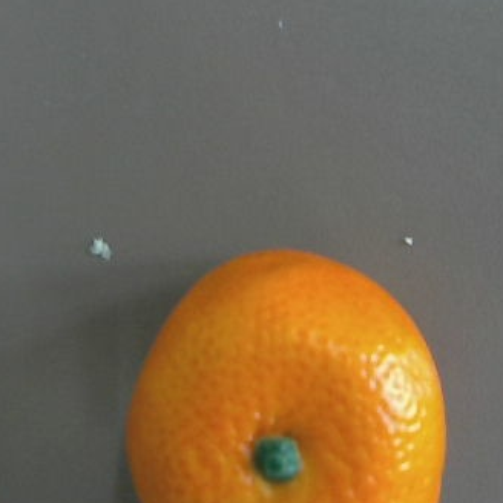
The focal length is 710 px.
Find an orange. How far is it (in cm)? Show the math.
Position in the image: (287, 416)
Edge pixels: (135, 392), (440, 392)
Size in pixels = 440 - 135 = 305 px
True size ~ 6.5 cm
Depth = focal length * true size / size in pixels = 710 * 6.5 / 305 = 15.1 cm
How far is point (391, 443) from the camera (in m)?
0.14
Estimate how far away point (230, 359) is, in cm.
14.1
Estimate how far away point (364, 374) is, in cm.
14.0
